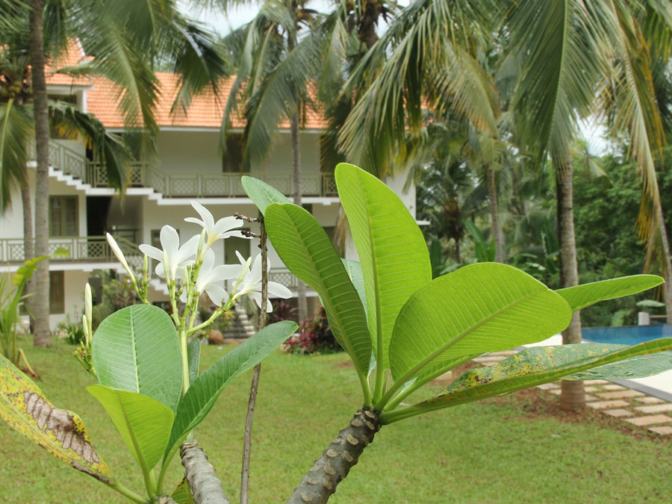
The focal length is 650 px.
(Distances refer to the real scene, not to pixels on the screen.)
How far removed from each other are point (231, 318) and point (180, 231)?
373 centimetres

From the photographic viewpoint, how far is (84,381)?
854 centimetres

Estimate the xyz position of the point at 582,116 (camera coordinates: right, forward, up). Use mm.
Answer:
(1892, 4896, 1036)

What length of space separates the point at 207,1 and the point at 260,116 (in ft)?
7.70

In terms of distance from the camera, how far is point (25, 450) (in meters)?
5.63

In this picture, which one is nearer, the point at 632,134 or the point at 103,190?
the point at 632,134

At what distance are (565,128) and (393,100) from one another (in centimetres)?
203

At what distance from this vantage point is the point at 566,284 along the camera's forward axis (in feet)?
21.8

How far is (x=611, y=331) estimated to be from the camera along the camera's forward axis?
14239 mm

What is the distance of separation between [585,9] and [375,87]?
2.16 metres

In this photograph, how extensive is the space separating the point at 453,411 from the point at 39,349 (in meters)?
6.91

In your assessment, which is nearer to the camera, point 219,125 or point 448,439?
point 448,439

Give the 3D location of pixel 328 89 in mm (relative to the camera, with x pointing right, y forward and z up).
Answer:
(-127, 11797, 2975)

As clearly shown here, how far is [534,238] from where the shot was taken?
22198 mm

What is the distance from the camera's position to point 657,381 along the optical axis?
8.29 meters

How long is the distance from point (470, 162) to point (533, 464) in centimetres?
1343

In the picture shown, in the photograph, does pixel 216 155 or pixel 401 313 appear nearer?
pixel 401 313

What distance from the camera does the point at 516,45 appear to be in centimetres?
534

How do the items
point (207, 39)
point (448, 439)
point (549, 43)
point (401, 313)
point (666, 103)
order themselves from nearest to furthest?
point (401, 313), point (549, 43), point (448, 439), point (207, 39), point (666, 103)

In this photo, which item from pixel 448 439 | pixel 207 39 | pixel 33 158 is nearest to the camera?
pixel 448 439

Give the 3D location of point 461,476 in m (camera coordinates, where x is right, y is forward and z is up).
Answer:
(1.01, 5.15, -1.80)

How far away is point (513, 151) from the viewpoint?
73.3 ft

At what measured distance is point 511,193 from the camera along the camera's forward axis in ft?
78.6
